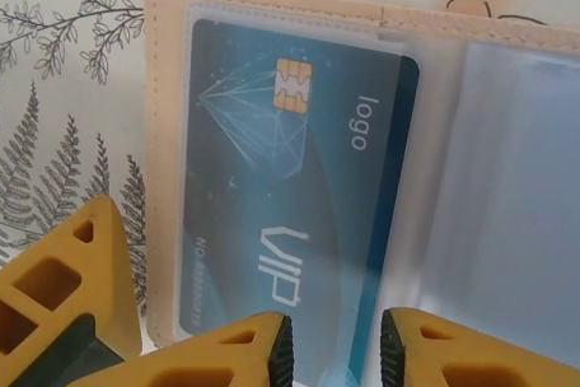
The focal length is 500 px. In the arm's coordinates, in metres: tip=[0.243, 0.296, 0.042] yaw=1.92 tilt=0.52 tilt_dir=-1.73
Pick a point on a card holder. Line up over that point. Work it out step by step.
Card holder: at (169, 166)
Spot straight below the gripper: (384, 281)
Offset right in the picture: about -0.063 m
Offset up in the picture: about 0.021 m
Picture right, in the arm's axes = (cos(yaw), sin(yaw)) = (cos(1.92), sin(1.92)) = (-0.342, 0.940)
Picture up, in the arm's axes = (-sin(yaw), cos(yaw)) = (-0.940, -0.342)
Move = offset right * picture right + offset up * picture up = -0.063 * (-0.342, 0.940) + 0.021 * (-0.940, -0.342) = (0.002, -0.066) m
New position = tip + move = (0.243, 0.296) + (0.002, -0.066) = (0.245, 0.230) m
Distance to move = sqrt(0.002^2 + (-0.066)^2) = 0.066 m
Lined up before the move (within 0.02 m)? 0.066 >= 0.02, so no
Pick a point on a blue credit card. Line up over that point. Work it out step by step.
Blue credit card: at (295, 178)
Spot straight below the gripper: (384, 281)
Offset right in the picture: about -0.022 m
Offset up in the picture: about 0.023 m
Picture right, in the arm's axes = (cos(yaw), sin(yaw)) = (cos(1.92), sin(1.92)) = (-0.342, 0.940)
Picture up, in the arm's axes = (-sin(yaw), cos(yaw)) = (-0.940, -0.342)
Move = offset right * picture right + offset up * picture up = -0.022 * (-0.342, 0.940) + 0.023 * (-0.940, -0.342) = (-0.014, -0.029) m
New position = tip + move = (0.243, 0.296) + (-0.014, -0.029) = (0.229, 0.267) m
Distance to move = sqrt((-0.014)^2 + (-0.029)^2) = 0.032 m
Lined up before the move (within 0.02 m)? 0.032 >= 0.02, so no
